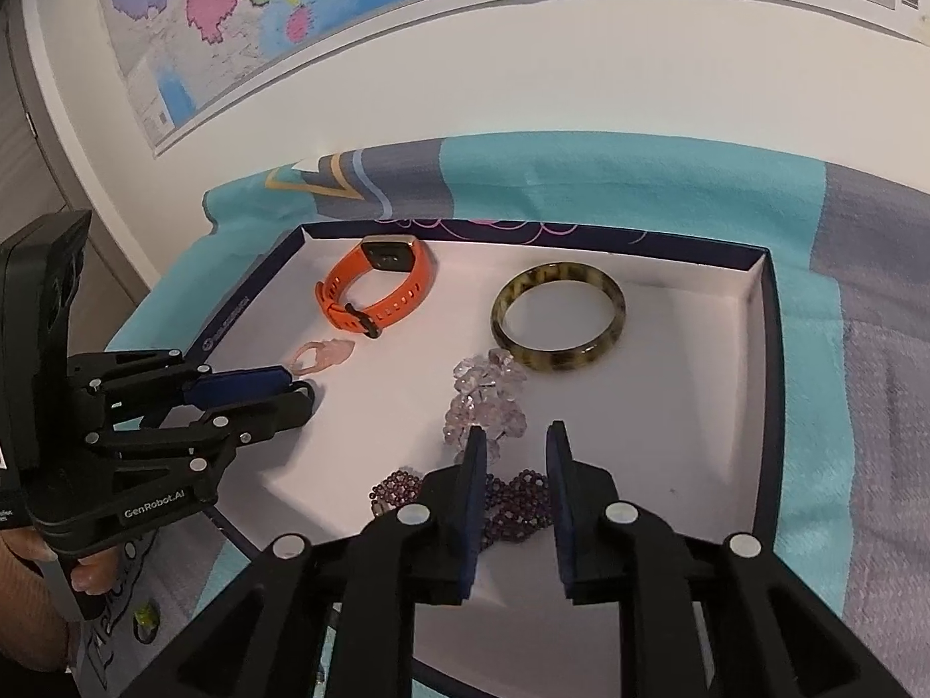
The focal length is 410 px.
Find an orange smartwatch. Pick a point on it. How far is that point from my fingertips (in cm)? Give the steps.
Where the fingertips would meet: at (517, 449), depth ≈ 12.9 cm
Orange smartwatch: at (402, 254), depth ≈ 22.5 cm
Ahead = object depth − fingertip depth = 22.5 − 12.9 = 9.6 cm
Right of the fingertips ≈ -6.5 cm
Down from the fingertips ≈ -8.4 cm
Straight-line distance = √(ahead² + right² + down²) = √(9.6² + (-6.5)² + (-8.4)²) = 14.3 cm
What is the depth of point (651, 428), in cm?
14.4
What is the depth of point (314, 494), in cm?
15.2
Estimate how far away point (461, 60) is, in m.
0.224
